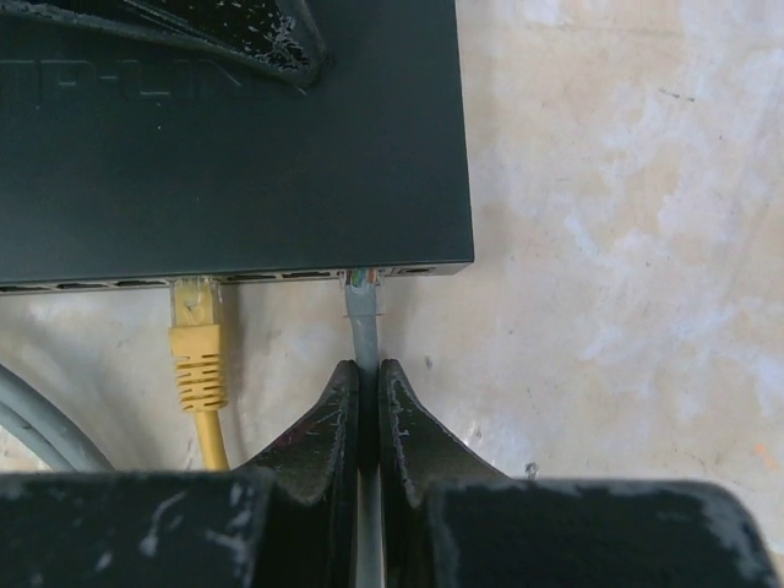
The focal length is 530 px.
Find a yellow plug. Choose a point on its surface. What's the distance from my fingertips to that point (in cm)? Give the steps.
Where the fingertips would meet: pixel (373, 371), depth ≈ 14.9 cm
Yellow plug: pixel (194, 290), depth ≈ 13.7 cm
Ahead = object depth - fingertip depth = 13.7 - 14.9 = -1.2 cm
Right of the fingertips ≈ -4.6 cm
Down from the fingertips ≈ -2.2 cm
Distance = √(ahead² + right² + down²) = √((-1.2)² + (-4.6)² + (-2.2)²) = 5.2 cm
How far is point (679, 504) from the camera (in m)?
0.03
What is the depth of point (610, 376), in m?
0.16
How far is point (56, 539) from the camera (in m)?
0.03
